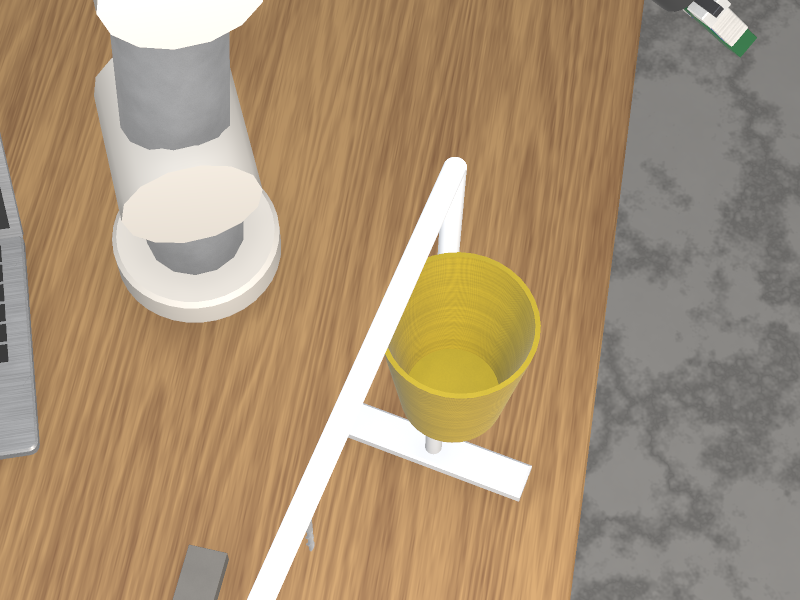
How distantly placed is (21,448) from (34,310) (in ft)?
0.431

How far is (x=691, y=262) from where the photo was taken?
96.79 inches

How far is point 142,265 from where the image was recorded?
1377 millimetres

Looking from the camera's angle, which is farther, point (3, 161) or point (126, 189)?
point (3, 161)

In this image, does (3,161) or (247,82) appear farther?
(247,82)

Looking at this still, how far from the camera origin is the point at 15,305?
4.541 ft

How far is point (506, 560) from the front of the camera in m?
1.301

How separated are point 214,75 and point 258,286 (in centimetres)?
28.1

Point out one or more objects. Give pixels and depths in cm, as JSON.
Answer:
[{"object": "cup", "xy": [462, 345], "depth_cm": 101.7}]

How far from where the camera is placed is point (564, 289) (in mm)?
1410

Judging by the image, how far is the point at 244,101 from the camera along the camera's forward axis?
4.900 feet

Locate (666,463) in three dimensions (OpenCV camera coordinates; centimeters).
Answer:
(37.6, 23.1, 231.3)

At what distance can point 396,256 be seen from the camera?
142.3 cm

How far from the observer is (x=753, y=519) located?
2.277 meters

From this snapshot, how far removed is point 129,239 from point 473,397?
0.564 meters

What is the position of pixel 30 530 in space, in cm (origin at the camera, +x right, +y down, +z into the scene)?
(-29.5, 18.4, 130.7)

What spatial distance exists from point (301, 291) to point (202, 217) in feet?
0.562

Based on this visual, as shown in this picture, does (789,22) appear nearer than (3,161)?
No
